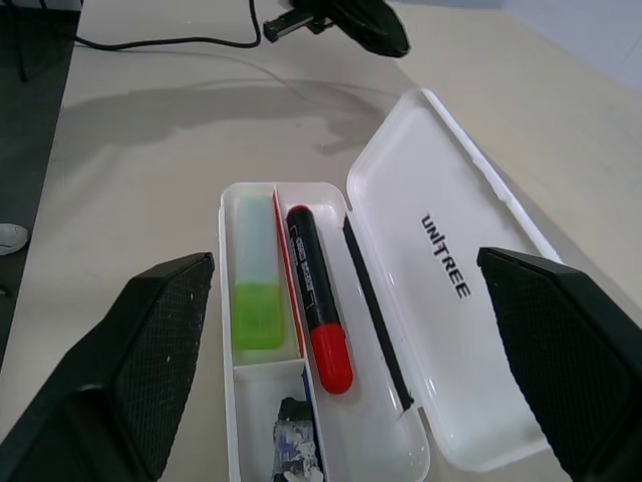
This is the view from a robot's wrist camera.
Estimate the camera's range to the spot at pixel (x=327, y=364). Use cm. Approx. 20.3 cm.
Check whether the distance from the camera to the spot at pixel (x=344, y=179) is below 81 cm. Yes.
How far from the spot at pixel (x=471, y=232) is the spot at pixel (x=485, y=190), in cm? Approx. 2.1 cm.
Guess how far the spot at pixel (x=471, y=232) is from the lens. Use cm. Approx. 19.1 cm.
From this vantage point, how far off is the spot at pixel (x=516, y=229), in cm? Approx. 16.9 cm.
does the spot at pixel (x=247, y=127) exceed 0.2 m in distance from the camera Yes.
